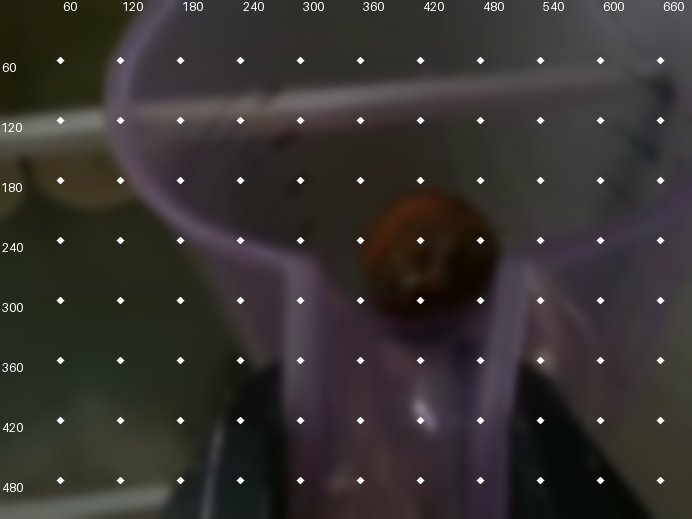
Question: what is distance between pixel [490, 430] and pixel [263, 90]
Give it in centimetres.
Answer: 10.0 cm

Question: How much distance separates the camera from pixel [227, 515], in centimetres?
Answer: 7.6 cm

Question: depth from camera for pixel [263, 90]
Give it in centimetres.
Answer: 16.8 cm

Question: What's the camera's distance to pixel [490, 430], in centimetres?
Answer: 8.7 cm

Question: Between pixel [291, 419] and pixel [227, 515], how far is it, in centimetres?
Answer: 1.4 cm

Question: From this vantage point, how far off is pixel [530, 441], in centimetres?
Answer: 8.4 cm

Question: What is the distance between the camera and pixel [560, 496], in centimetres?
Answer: 7.8 cm

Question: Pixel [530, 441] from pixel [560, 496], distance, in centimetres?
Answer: 0.7 cm

